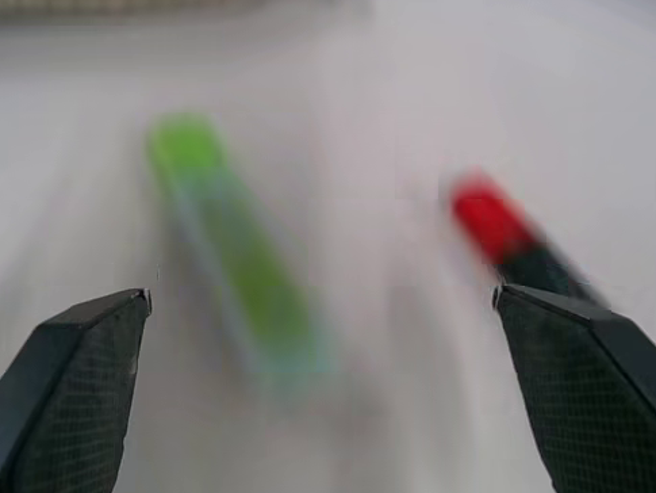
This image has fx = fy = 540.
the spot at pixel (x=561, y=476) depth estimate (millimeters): 79
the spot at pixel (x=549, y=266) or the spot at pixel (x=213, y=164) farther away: spot at pixel (x=213, y=164)
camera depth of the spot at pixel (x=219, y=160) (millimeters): 212
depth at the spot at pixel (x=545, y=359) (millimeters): 86
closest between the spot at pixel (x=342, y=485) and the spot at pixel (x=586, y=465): spot at pixel (x=586, y=465)
